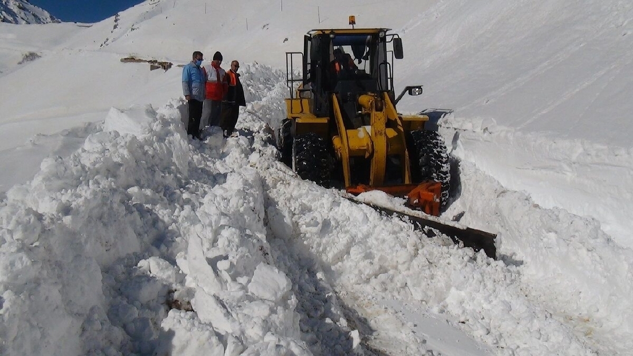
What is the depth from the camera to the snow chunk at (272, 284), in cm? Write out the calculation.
Opposite edges: (253, 272), (291, 289)
Physical size parallel to the image plane ≈ 27.6 cm
Apparent size = √((291 − 253)² + (289 − 272)²) = 42 px
Focal length ≈ 520 px
Distance = focal length × physical size ÷ apparent size = 520 × 27.6 ÷ 42 = 341.7 cm
